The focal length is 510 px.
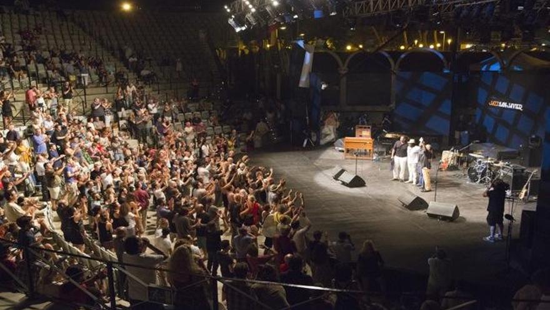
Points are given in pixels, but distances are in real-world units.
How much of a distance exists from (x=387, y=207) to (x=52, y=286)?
30.3 feet

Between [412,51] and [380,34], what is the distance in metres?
6.76

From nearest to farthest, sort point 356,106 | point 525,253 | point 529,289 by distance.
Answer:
point 529,289
point 525,253
point 356,106

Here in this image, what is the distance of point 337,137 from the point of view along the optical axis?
22.7 metres

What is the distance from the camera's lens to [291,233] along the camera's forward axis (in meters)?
8.52

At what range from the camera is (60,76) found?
19.3 metres

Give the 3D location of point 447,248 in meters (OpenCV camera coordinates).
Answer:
(3.56, 1.93, 10.64)

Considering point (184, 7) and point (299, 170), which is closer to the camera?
point (299, 170)

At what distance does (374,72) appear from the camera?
2270 cm

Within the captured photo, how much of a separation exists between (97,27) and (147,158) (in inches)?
527

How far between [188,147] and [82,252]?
8.31 m

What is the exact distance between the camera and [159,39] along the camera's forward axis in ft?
86.5

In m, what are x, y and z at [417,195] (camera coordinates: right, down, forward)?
(3.87, 1.10, 13.92)

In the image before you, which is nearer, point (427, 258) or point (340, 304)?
point (340, 304)

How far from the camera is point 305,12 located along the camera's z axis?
1576cm

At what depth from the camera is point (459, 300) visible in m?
6.50

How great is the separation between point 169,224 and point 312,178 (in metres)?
7.66

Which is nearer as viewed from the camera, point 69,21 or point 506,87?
point 506,87

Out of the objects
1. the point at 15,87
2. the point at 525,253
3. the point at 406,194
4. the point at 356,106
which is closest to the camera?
the point at 525,253

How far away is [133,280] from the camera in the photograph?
6.26 m

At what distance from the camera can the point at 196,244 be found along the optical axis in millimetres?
9703

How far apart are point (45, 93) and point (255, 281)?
1437 centimetres

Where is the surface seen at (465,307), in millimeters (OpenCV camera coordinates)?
(1843, 1466, 4961)
